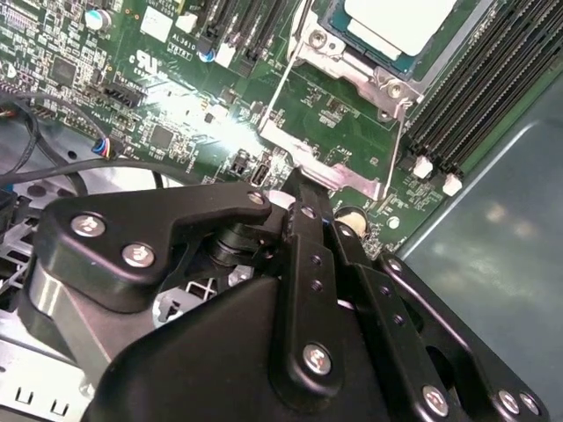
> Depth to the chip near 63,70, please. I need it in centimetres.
18 cm.
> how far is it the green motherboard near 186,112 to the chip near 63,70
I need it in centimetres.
7 cm.
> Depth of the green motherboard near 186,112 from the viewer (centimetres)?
19 cm.
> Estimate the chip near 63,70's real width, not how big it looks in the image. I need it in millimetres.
13 mm.
